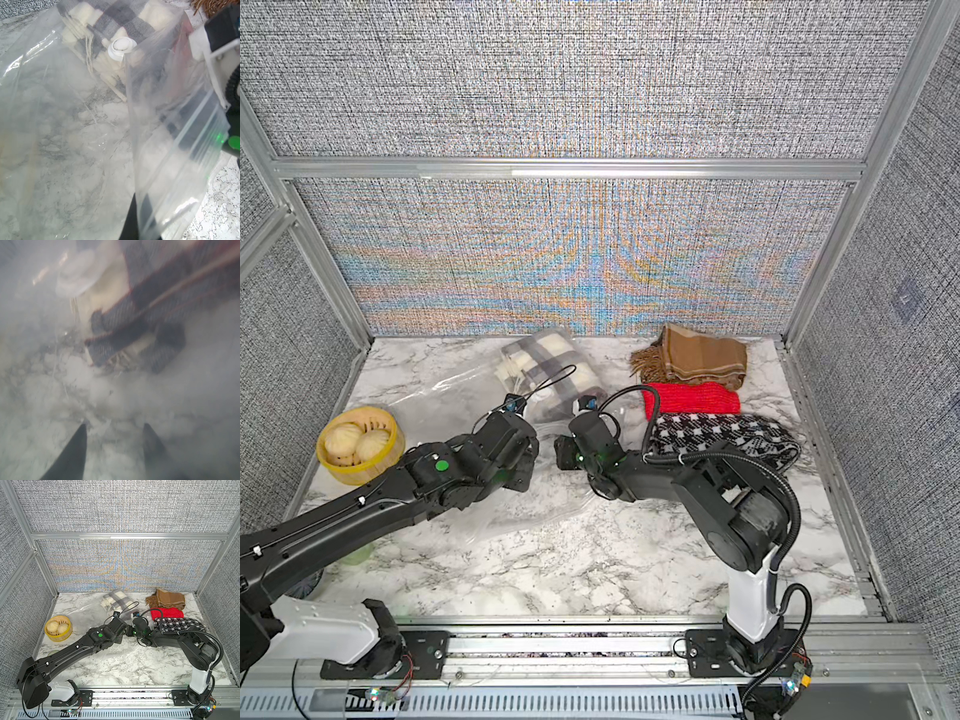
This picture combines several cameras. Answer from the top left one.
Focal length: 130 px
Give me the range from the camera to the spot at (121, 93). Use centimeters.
29.1 cm
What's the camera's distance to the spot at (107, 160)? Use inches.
10.5 in
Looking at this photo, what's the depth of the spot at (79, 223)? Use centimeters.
25.1 cm
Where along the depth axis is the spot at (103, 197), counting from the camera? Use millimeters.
253 mm
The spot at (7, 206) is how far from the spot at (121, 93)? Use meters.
0.302 m
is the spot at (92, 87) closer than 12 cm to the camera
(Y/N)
N
